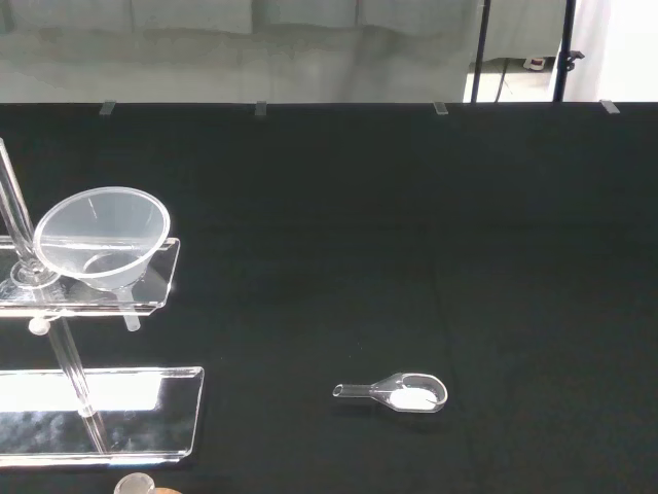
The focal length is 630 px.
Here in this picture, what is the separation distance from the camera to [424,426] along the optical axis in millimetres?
578

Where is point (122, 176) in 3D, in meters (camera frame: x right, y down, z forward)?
(-0.289, -0.099, 0.874)

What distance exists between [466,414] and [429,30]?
3.064ft

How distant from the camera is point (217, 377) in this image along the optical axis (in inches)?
24.14

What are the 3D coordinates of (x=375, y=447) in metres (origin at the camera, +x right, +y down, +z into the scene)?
(0.039, 0.177, 0.560)

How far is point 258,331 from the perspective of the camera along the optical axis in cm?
66.0

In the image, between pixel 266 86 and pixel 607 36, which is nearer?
pixel 607 36

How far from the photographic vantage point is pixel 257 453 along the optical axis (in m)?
0.552

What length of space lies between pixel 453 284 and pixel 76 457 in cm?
42.4

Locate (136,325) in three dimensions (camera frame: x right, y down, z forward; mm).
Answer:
(-159, 63, 514)

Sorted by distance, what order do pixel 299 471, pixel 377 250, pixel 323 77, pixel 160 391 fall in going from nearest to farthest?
1. pixel 299 471
2. pixel 160 391
3. pixel 377 250
4. pixel 323 77

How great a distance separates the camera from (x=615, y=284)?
2.397 ft

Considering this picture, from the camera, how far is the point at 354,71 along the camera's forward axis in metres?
1.338

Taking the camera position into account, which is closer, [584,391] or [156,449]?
[156,449]

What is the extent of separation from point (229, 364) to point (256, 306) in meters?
0.084

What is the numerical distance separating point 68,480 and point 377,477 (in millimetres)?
259

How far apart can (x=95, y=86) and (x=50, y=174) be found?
1.716ft

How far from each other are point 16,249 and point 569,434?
1.601 ft

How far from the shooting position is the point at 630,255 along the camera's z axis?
2.527ft

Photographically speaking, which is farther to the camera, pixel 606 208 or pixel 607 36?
pixel 607 36

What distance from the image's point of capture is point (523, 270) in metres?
0.746

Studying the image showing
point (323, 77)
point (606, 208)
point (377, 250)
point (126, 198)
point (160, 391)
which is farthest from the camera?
point (323, 77)

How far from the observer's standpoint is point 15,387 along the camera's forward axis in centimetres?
59.8
